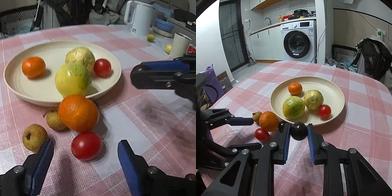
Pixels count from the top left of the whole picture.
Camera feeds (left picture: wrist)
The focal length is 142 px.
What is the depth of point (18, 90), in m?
0.252
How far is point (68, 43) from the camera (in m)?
0.373
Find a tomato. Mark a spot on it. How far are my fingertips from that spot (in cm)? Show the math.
Where the fingertips would meet: pixel (85, 142), depth ~ 13.1 cm
Tomato: pixel (86, 145), depth ~ 16.0 cm
Forward = object depth - fingertip depth = 16.0 - 13.1 = 2.9 cm
Right of the fingertips ~ 0.1 cm
Down from the fingertips ~ 1.2 cm
Total distance = sqrt(forward**2 + right**2 + down**2) = sqrt(2.9**2 + 0.1**2 + 1.2**2) = 3.1 cm
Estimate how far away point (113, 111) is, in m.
0.243
